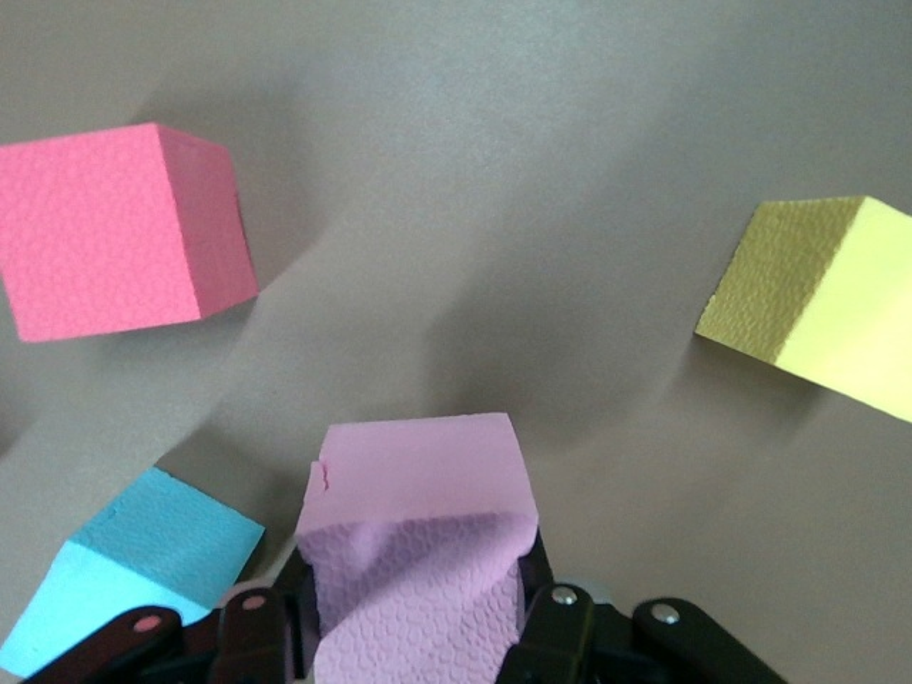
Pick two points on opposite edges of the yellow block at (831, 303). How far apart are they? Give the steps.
Actual size ≈ 6.0 cm
Opposite edges: (801, 378), (875, 199)
Apparent size = √((875 − 801)² + (378 − 199)²) = 194 px
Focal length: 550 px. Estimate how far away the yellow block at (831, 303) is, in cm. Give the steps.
Distance from the camera = focal length × actual size ÷ apparent size = 550 × 6.0 ÷ 194 = 17.0 cm
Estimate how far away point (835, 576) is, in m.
0.266
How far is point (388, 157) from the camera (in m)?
0.222
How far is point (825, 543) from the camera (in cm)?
26.2
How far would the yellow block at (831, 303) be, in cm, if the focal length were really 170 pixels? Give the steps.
Distance from the camera = focal length × actual size ÷ apparent size = 170 × 6.0 ÷ 194 = 5.3 cm
